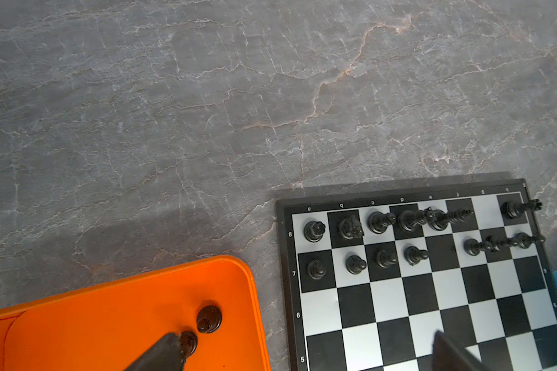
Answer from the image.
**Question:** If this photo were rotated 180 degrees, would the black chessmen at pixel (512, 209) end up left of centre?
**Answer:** yes

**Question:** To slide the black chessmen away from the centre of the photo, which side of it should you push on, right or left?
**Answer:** left

